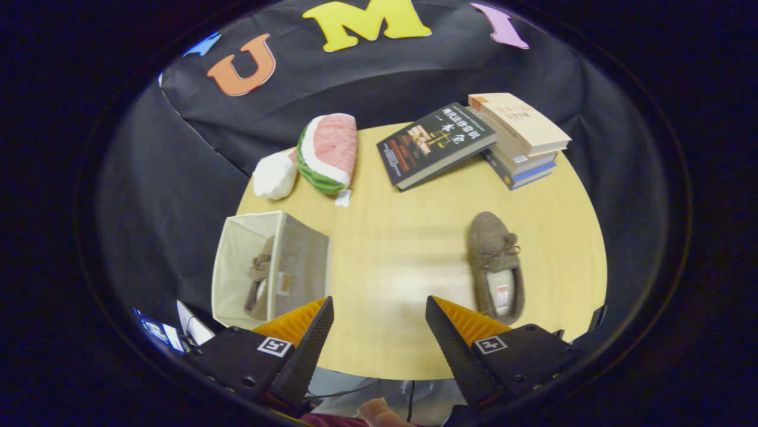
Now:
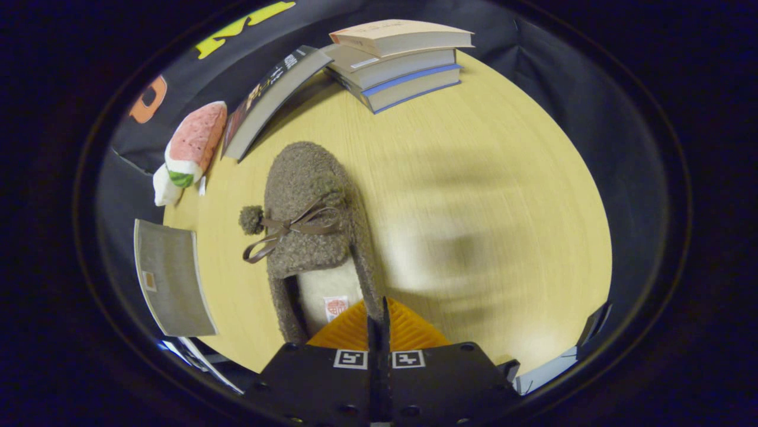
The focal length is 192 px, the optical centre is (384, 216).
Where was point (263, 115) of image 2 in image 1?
[441, 164]
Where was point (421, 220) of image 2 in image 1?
[534, 254]
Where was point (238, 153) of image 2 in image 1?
[405, 185]
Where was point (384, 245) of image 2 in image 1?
[520, 264]
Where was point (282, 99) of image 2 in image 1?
[458, 158]
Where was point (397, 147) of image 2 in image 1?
[524, 215]
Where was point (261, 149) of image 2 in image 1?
[425, 189]
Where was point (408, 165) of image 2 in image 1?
[529, 226]
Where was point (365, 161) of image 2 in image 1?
[510, 220]
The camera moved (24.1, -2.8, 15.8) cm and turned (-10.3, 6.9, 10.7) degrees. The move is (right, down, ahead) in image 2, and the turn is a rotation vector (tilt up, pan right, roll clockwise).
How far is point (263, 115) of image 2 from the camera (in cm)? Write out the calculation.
Match in image 1: (441, 164)
Lens distortion: too large to triangulate
Depth ≈ 21.2 cm
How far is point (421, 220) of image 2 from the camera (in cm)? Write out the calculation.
Match in image 1: (534, 254)
Lens distortion: too large to triangulate
Depth ≈ 17.9 cm
